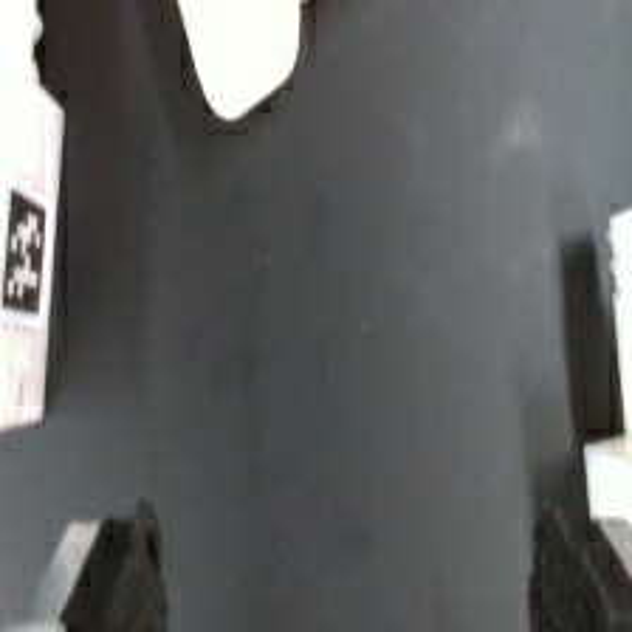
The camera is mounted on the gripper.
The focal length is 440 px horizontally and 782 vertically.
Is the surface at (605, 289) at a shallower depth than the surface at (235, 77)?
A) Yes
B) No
B
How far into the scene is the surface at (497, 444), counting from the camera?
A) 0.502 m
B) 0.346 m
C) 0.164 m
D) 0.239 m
C
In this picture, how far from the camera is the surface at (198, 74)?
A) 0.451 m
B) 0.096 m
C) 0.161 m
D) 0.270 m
C
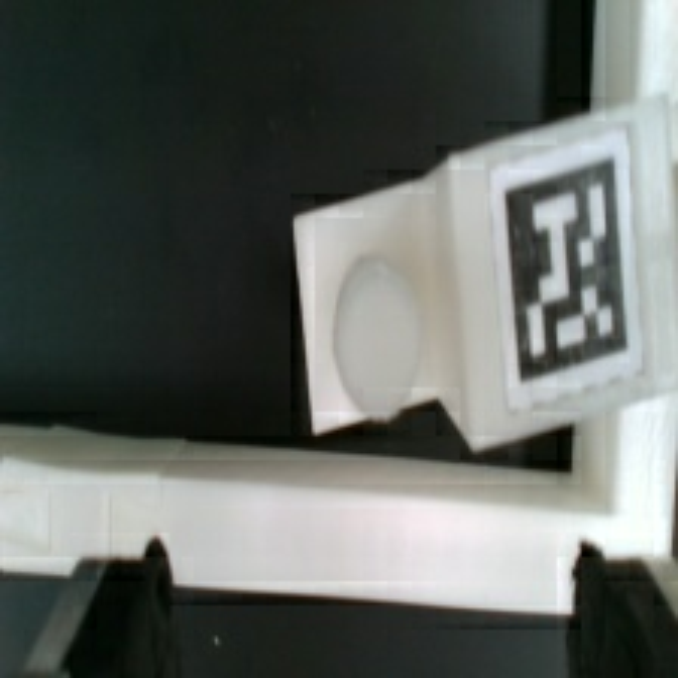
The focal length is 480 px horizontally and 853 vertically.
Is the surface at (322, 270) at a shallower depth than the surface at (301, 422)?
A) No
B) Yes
B
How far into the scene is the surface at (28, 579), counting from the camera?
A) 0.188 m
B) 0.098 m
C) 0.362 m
A
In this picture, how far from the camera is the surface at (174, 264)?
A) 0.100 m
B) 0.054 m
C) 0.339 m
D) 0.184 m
D
